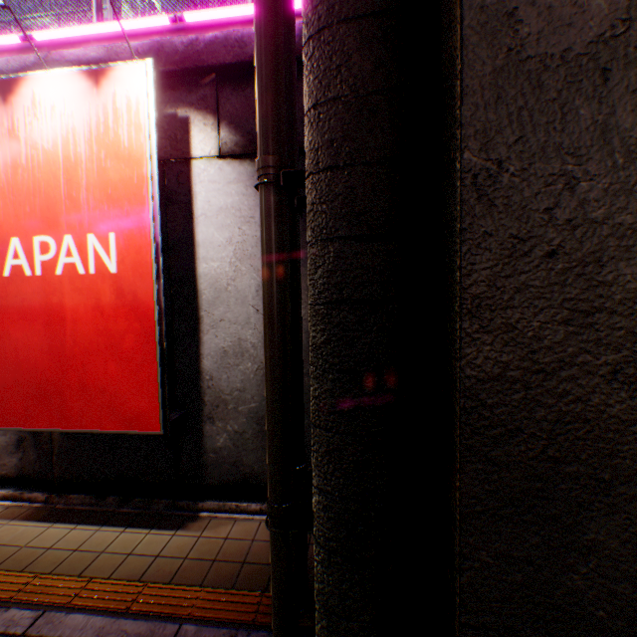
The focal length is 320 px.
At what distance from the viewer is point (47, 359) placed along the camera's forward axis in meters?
3.99

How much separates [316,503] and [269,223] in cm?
193

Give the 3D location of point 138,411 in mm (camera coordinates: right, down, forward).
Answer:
(-2196, 1137, 3893)

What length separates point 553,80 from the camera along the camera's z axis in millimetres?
1355

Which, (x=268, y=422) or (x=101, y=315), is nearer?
(x=268, y=422)

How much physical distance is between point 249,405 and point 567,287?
3908 millimetres

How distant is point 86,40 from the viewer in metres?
4.73

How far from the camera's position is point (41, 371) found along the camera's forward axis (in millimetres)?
4008

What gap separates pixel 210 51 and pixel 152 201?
210 centimetres

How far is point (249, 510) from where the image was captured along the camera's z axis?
438cm

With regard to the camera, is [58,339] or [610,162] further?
[58,339]

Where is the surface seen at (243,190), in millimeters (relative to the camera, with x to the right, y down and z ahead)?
(-1008, -1716, 4273)

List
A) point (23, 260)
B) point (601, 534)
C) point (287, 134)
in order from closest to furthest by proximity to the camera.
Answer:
point (601, 534) → point (287, 134) → point (23, 260)

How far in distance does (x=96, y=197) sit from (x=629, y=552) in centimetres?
531

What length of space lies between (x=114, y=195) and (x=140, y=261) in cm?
83

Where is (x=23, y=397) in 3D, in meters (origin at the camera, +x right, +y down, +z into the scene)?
(-3.76, 1.01, 4.06)

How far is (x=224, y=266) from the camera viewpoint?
438 cm

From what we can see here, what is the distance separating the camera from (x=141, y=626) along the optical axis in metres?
2.88

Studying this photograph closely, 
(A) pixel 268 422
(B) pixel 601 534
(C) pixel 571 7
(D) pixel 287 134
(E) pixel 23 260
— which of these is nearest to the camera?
(C) pixel 571 7

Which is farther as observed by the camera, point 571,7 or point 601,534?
point 601,534

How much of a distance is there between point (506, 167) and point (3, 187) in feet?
17.8

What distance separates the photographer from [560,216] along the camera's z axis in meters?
1.38

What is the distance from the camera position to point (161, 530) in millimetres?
4105
